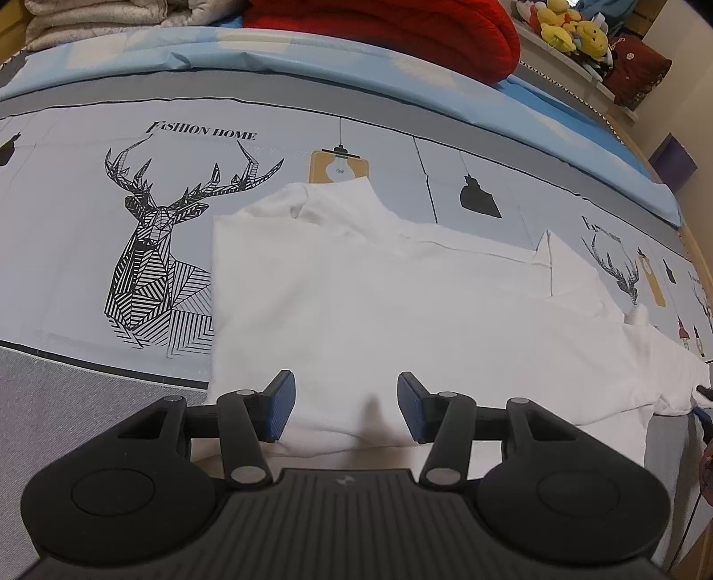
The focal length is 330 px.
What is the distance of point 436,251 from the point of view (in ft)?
0.962

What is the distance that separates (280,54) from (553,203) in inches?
18.04

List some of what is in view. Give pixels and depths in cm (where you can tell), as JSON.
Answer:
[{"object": "red knitted blanket", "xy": [401, 26], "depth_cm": 45.7}, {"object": "plain white garment", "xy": [401, 321], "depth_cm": 24.9}, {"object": "bed sheet", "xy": [67, 200]}]

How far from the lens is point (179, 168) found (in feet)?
0.858

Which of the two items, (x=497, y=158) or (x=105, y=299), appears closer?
(x=105, y=299)

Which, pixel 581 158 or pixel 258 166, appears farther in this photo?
pixel 581 158

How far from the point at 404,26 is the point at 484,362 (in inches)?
23.35

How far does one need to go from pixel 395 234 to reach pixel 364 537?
266 mm

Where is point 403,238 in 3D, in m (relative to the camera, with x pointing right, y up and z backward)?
(0.049, 0.053, -0.289)

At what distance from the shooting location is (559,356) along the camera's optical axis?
10.89 inches

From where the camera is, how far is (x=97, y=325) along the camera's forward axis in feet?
0.598

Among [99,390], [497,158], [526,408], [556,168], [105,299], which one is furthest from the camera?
[556,168]

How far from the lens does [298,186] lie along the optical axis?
26.3 centimetres

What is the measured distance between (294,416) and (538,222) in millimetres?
373

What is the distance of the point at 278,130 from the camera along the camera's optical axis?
0.319 meters

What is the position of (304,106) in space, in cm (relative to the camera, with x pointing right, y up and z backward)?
(-5.3, 23.3, -35.3)

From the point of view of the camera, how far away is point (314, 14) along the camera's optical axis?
43.7 cm

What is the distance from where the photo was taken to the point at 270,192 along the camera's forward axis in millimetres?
275
